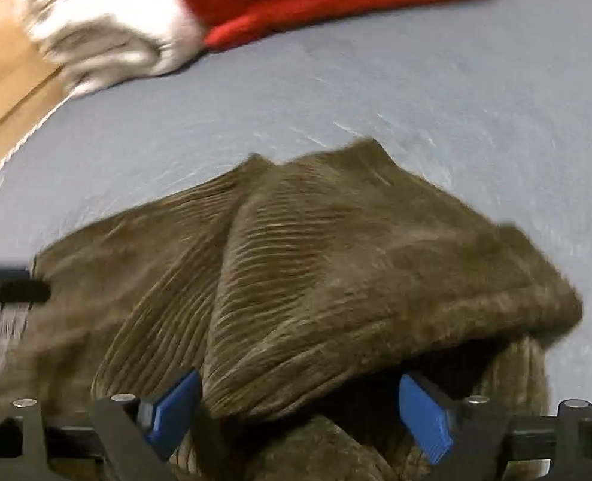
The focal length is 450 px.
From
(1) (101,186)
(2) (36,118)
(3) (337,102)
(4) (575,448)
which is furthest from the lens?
(2) (36,118)

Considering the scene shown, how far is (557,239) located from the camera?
26.8 cm

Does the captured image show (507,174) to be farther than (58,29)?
No

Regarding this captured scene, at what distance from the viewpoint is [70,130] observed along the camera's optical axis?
1.051 metres

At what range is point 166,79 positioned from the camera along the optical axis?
959mm

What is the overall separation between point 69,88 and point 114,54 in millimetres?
300

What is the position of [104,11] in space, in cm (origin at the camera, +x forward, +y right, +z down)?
(86.1, -43.2, -52.8)

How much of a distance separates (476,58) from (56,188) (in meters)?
0.750

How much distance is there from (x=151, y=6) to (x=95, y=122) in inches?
12.11

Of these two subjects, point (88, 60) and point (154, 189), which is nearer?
point (154, 189)

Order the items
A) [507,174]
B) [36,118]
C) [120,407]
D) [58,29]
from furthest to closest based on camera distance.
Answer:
[36,118]
[58,29]
[507,174]
[120,407]

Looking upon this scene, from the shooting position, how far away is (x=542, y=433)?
0.253 feet

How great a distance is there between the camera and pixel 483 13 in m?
0.561

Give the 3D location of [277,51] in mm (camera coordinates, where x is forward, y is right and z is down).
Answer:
(760, -34, -340)

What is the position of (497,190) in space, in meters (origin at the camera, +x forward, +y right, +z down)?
(0.322, 0.154, -0.041)

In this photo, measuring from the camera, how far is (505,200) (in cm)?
31.2

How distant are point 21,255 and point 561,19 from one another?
35.09 inches

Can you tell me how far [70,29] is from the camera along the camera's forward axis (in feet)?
2.924

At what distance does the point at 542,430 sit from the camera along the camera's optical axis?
0.255ft

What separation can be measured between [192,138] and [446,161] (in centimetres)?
39.1

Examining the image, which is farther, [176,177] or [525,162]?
[176,177]

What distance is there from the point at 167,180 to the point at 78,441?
521 millimetres

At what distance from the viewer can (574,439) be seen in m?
0.070
